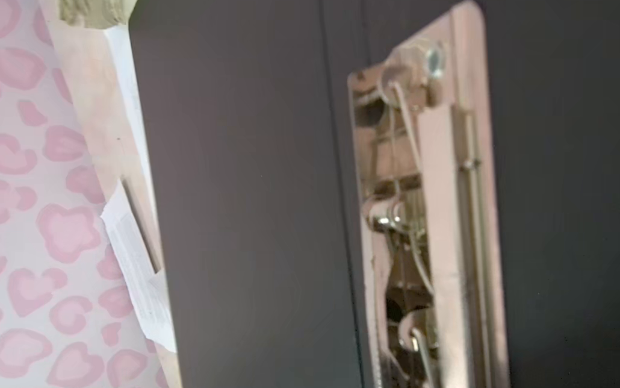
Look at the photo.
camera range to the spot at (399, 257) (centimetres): 9.3
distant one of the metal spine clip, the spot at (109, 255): spot at (109, 255)
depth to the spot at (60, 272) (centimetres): 73.8
